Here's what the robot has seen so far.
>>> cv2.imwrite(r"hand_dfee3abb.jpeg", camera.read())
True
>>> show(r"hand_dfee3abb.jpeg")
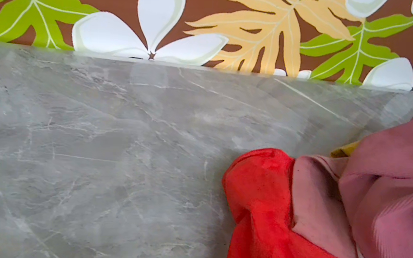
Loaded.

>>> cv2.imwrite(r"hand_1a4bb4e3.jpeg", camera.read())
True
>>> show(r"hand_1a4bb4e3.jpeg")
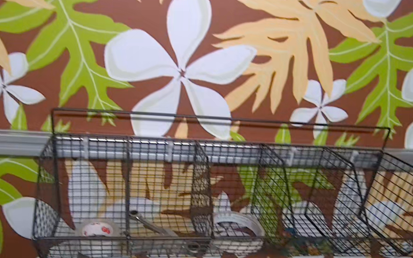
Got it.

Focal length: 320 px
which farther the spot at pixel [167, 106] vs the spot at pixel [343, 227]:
The spot at pixel [343, 227]
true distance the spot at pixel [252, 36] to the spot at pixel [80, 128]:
29.7cm
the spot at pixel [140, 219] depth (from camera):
50.1cm
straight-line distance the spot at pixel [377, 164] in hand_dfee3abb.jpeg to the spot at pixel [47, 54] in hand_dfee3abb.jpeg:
39.4cm
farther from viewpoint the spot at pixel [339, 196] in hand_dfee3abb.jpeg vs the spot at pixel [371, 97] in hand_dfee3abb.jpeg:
The spot at pixel [371, 97] in hand_dfee3abb.jpeg
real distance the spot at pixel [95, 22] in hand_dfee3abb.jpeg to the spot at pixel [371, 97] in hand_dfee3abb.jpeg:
44.8cm
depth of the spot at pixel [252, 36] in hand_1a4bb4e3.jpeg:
52.0cm
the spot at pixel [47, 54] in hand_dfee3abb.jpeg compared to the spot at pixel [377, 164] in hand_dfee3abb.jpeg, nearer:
The spot at pixel [377, 164] in hand_dfee3abb.jpeg
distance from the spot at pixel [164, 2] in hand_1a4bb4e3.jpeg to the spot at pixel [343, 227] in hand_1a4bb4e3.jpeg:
52.7cm
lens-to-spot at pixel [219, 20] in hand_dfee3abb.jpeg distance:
49.7cm
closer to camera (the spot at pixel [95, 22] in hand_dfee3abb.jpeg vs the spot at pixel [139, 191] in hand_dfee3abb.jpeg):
The spot at pixel [139, 191] in hand_dfee3abb.jpeg
